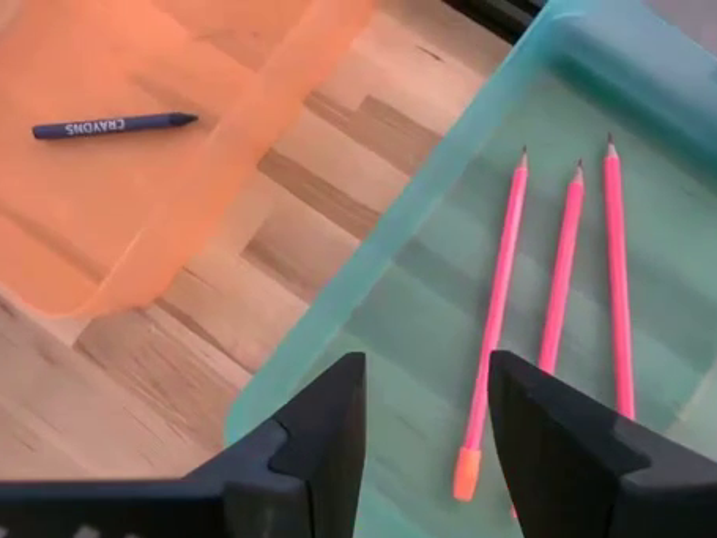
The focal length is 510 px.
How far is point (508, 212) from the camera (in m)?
0.275
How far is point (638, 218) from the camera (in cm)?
27.8
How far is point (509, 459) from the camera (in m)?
0.092
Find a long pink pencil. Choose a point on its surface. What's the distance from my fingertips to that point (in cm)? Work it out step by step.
Where the fingertips would meet: pixel (435, 371), depth ≈ 10.9 cm
Long pink pencil: pixel (467, 466), depth ≈ 25.5 cm
Ahead = object depth - fingertip depth = 25.5 - 10.9 = 14.6 cm
Right of the fingertips ≈ 3.0 cm
Down from the fingertips ≈ 7.2 cm
Total distance = √(ahead² + right² + down²) = √(14.6² + 3.0² + 7.2²) = 16.6 cm
